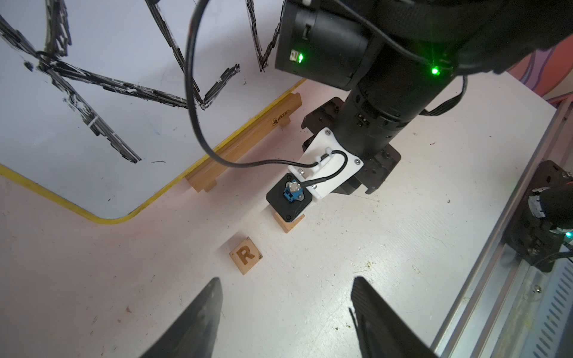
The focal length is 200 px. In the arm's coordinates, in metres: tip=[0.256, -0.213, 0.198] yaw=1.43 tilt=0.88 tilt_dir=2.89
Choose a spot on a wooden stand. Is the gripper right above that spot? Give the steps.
Wooden stand: at (201, 178)
Going straight down, the gripper lands at: (270, 275)
Gap right in the image ≈ -0.088 m
Gap up in the image ≈ 0.104 m
Image right, in the arm's axes = (cos(yaw), sin(yaw)) = (cos(1.43), sin(1.43)) = (0.140, 0.990)
Image up, in the arm's axes = (-sin(yaw), cos(yaw)) = (-0.990, 0.140)
Move = gap right · image right + gap up · image up = -0.088 · (0.140, 0.990) + 0.104 · (-0.990, 0.140) = (-0.115, -0.073) m
Target = tip + move = (0.256, -0.213) + (-0.115, -0.073) = (0.141, -0.286) m
Length of the move = √((-0.115)² + (-0.073)²) = 0.136 m
Lined up (within 0.02 m)? 0.136 ≥ 0.02, so no
